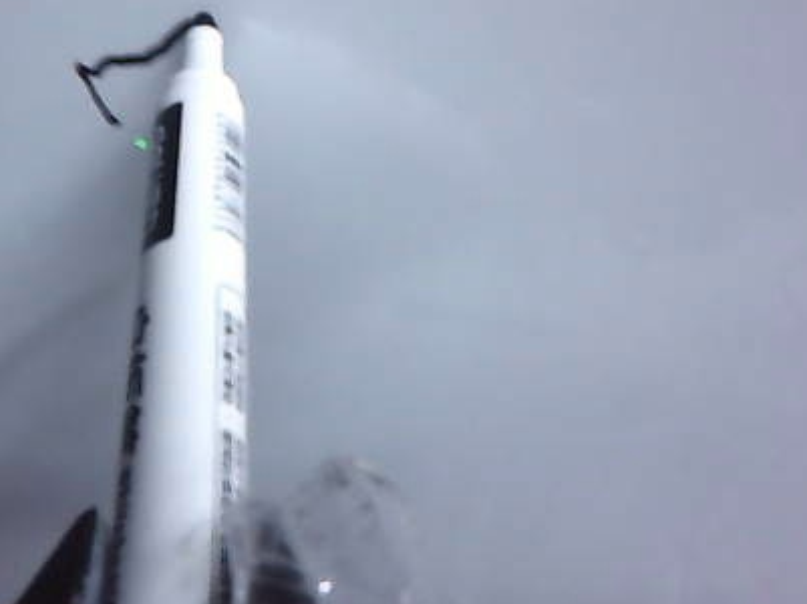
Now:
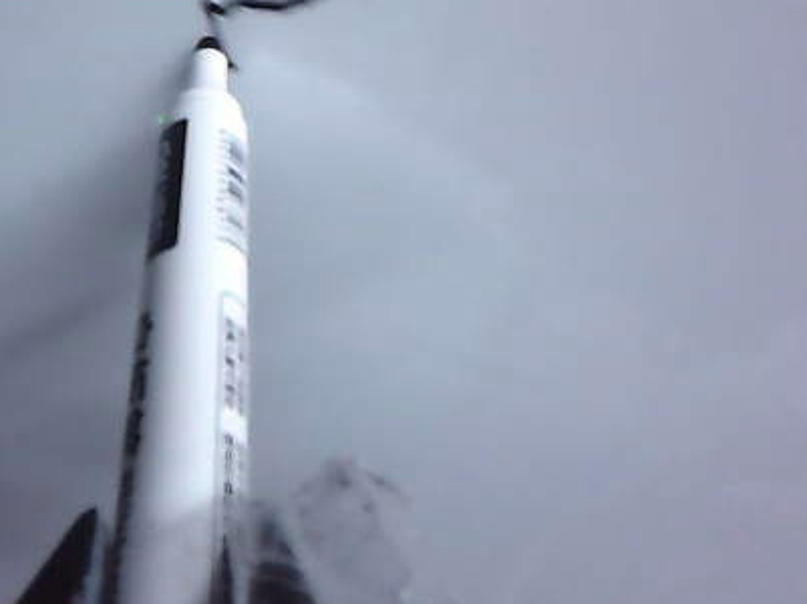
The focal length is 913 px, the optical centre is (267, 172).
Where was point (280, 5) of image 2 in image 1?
[145, 60]
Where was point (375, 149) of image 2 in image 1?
[259, 177]
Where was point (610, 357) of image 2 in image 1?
[505, 327]
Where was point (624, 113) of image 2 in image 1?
[466, 105]
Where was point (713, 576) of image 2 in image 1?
[640, 510]
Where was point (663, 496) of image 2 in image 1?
[579, 445]
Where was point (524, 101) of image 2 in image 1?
[377, 110]
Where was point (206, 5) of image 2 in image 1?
[79, 71]
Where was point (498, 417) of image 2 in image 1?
[421, 400]
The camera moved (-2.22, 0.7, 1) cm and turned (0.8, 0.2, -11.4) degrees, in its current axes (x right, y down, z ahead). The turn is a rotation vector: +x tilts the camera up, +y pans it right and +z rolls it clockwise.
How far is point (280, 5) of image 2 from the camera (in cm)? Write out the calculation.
In image 1: (145, 60)
Lens distortion: small
With the camera's turn undone = (145, 60) rotated by (-0.8, -0.2, 11.4) degrees = (165, 51)
Disparity in x = 165 − 280 = -115 px
Pixels from centre = 165 − 267 = -102 px
Depth = (focal length × move right − pixels from centre × move ahead) / disparity = (913 × (-2.22) − (-102) × 1) / (-115) = (-2026.86 − (-102)) / (-115) = -1924.86 / (-115) = 16.7 cm
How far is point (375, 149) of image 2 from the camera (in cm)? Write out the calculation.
In image 1: (259, 177)
Lens distortion: small
With the camera's turn undone = (259, 177) rotated by (-0.8, -0.2, 11.4) degrees = (254, 188)
Disparity in x = 254 − 375 = -121 px
Pixels from centre = 254 − 267 = -13 px
Depth = (focal length × move right − pixels from centre × move ahead) / disparity = (913 × (-2.22) − (-13) × 1) / (-121) = (-2026.86 − (-13)) / (-121) = -2013.86 / (-121) = 16.6 cm
